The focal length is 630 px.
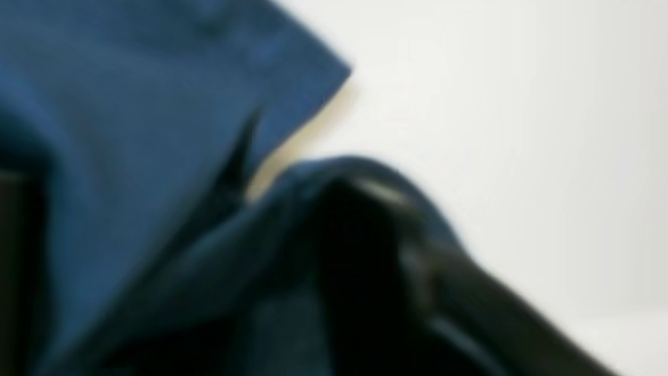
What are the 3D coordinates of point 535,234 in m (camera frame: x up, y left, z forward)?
(-0.012, -0.045, 0.162)

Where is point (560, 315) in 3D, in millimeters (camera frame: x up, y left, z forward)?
(-31, -52, 161)

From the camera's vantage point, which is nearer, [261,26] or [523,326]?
[523,326]

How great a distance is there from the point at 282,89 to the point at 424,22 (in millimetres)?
44

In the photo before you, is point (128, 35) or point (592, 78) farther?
point (592, 78)

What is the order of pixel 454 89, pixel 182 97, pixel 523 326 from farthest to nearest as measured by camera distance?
pixel 454 89, pixel 182 97, pixel 523 326

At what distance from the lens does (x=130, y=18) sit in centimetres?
12.9

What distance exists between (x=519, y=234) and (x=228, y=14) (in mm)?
84

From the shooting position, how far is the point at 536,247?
16.2 cm

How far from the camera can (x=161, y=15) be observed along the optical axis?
13.0 centimetres

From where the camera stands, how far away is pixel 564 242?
0.164 metres

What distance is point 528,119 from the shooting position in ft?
0.545

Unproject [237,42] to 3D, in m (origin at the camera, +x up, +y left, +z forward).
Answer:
(0.030, 0.021, 0.134)

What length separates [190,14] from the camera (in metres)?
0.131

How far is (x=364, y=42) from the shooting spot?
0.514ft

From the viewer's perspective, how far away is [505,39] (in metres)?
0.167

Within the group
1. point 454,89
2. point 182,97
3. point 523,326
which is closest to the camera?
point 523,326

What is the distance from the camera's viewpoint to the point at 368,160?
145 mm

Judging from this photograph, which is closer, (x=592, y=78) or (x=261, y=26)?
(x=261, y=26)

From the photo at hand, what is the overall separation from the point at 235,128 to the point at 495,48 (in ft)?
0.236

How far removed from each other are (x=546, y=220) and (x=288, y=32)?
0.247 ft

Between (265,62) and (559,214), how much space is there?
79 millimetres

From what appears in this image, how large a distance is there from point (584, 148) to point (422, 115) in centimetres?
4.0
